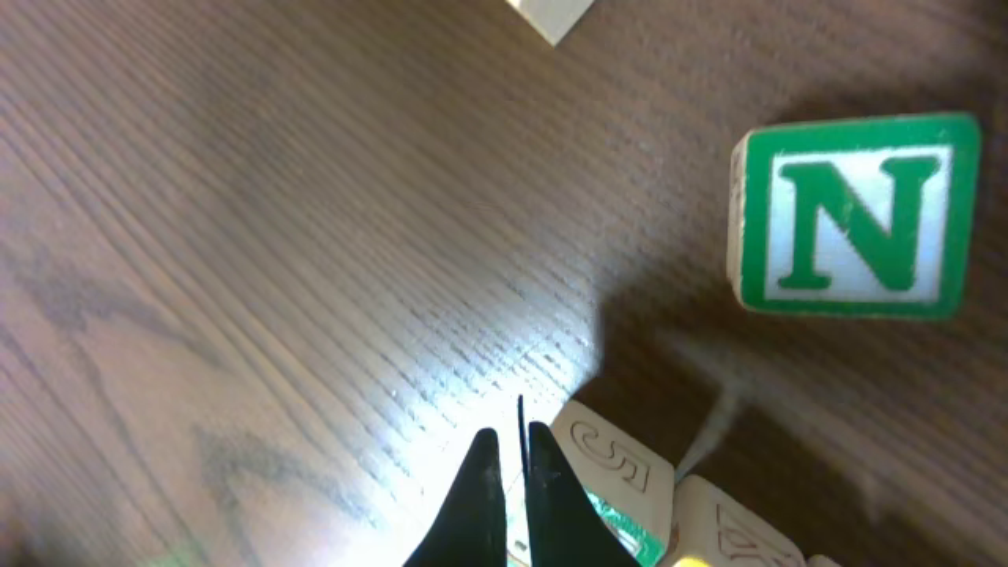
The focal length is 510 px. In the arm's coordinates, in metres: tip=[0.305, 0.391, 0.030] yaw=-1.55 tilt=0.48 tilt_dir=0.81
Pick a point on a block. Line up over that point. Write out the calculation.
Block: pixel (722, 536)
Where the gripper would land: (550, 407)
Offset right in the image ≈ 0.041 m
Offset up in the image ≈ -0.016 m
Image right, in the arm's axes = (cos(yaw), sin(yaw)) = (cos(-1.55), sin(-1.55)) = (0.021, -1.000)
Image up, in the arm's axes = (-sin(yaw), cos(yaw)) = (1.000, 0.021)
Move = offset right × image right + offset up × image up = 0.041 × (0.021, -1.000) + (-0.016) × (1.000, 0.021) = (-0.015, -0.041) m
New position = tip + move = (0.305, 0.391) + (-0.015, -0.041) = (0.290, 0.350) m
Distance to move = √((-0.015)² + (-0.041)²) = 0.044 m
Already lined up (within 0.02 m)? 0.044 ≥ 0.02, so no
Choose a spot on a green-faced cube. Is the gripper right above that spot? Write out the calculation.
Green-faced cube: pixel (852, 188)
Where the gripper would land: (550, 407)
Offset right in the image ≈ 0.054 m
Offset up in the image ≈ 0.051 m
Image right, in the arm's axes = (cos(yaw), sin(yaw)) = (cos(-1.55), sin(-1.55)) = (0.021, -1.000)
Image up, in the arm's axes = (-sin(yaw), cos(yaw)) = (1.000, 0.021)
Move = offset right × image right + offset up × image up = 0.054 × (0.021, -1.000) + 0.051 × (1.000, 0.021) = (0.052, -0.053) m
New position = tip + move = (0.305, 0.391) + (0.052, -0.053) = (0.357, 0.338) m
Distance to move = √(0.052² + (-0.053)²) = 0.074 m
Lined up (within 0.02 m)? 0.074 ≥ 0.02, so no
